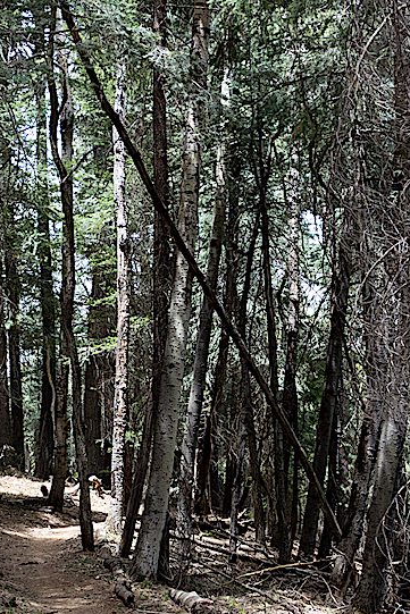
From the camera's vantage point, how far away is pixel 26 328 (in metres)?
21.6

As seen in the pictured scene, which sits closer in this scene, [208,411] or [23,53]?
[23,53]

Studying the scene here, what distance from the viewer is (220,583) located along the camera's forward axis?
13.2 meters

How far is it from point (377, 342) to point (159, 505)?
5661 millimetres

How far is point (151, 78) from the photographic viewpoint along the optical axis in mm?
11853

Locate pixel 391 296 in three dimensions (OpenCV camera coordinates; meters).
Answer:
(1.60, -0.07, 7.11)

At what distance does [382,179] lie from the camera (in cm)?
952

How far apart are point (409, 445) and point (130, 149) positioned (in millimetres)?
8215

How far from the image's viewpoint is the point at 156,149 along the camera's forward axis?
12637 mm

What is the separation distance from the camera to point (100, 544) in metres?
15.4

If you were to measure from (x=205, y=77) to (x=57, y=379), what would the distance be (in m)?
7.20

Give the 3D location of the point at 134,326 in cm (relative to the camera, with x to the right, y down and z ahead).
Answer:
(-147, 44, 1729)

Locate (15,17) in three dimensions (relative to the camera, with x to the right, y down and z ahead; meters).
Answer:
(-2.11, -3.17, 9.70)

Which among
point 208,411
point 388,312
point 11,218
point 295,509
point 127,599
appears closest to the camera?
point 388,312

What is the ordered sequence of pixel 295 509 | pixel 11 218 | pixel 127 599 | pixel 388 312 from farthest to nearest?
pixel 295 509
pixel 11 218
pixel 127 599
pixel 388 312

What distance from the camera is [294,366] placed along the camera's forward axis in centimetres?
1709

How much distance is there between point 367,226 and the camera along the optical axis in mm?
7927

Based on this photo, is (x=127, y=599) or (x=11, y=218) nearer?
(x=127, y=599)

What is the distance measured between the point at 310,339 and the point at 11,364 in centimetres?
1034

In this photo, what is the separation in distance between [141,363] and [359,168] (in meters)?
11.2

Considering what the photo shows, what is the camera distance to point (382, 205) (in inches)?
313

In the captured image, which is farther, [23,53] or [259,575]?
[259,575]

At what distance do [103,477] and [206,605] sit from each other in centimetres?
1609
